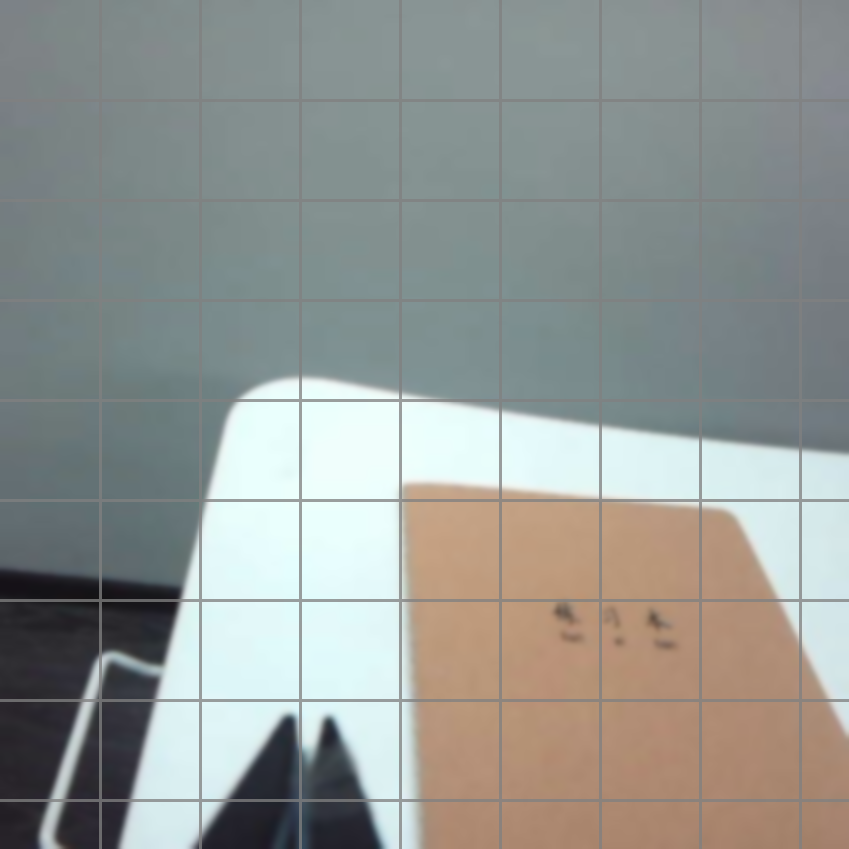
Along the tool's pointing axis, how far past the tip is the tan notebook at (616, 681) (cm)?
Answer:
around 18.1 cm
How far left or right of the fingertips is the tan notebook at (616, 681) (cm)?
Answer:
10.6 cm right
